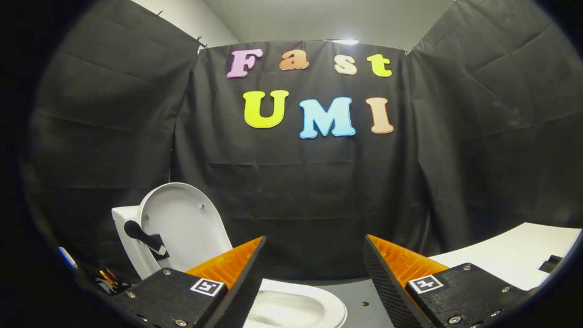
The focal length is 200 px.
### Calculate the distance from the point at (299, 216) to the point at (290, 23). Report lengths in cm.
288.6 cm

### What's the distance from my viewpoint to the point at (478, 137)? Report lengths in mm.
556 mm

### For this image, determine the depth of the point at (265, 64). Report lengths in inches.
54.7 in

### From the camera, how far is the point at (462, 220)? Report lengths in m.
0.589 m

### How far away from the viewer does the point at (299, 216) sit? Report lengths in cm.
116.1 cm

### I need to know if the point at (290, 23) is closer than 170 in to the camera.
yes

